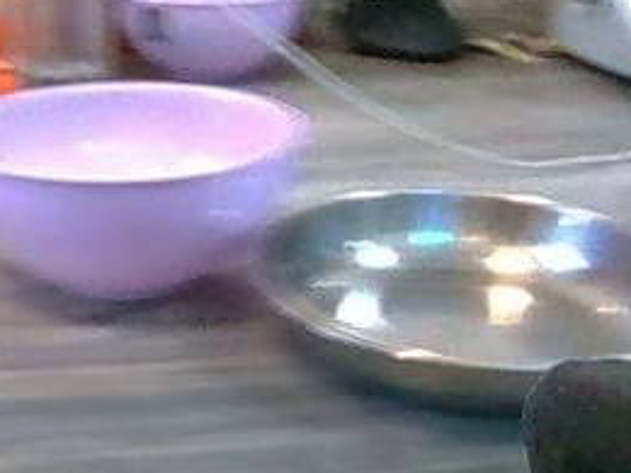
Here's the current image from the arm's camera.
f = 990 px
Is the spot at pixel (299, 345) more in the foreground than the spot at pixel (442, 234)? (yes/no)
yes
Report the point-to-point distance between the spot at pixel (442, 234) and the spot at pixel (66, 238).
approx. 15.5 cm
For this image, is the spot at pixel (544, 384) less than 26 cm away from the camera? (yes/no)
yes
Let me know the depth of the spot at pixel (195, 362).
approx. 34.5 cm
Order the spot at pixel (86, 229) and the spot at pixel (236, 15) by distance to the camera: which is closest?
the spot at pixel (86, 229)
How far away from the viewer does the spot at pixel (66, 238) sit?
approx. 34.8 cm
